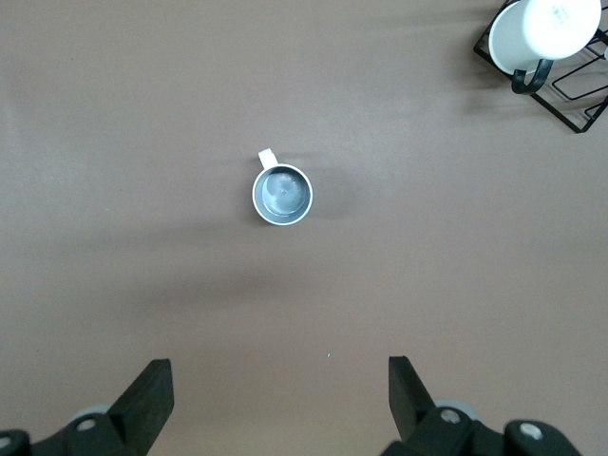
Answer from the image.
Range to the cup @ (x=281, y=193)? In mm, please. 579 millimeters
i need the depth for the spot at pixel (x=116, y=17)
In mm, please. 543 millimeters
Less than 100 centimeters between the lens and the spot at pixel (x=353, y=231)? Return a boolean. true
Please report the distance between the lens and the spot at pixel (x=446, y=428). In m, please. 0.099 meters
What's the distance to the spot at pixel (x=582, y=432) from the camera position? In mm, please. 668 millimeters
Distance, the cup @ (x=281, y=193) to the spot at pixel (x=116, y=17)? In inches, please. 14.1 inches
